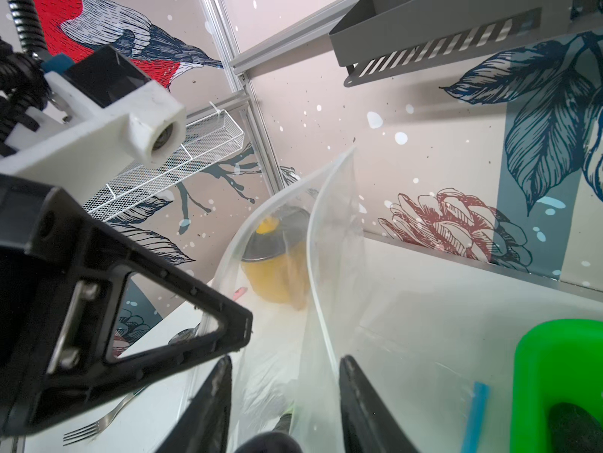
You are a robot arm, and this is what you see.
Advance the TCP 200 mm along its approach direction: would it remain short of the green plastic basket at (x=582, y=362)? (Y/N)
N
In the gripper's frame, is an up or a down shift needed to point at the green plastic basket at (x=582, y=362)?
down
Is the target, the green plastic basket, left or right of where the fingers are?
right
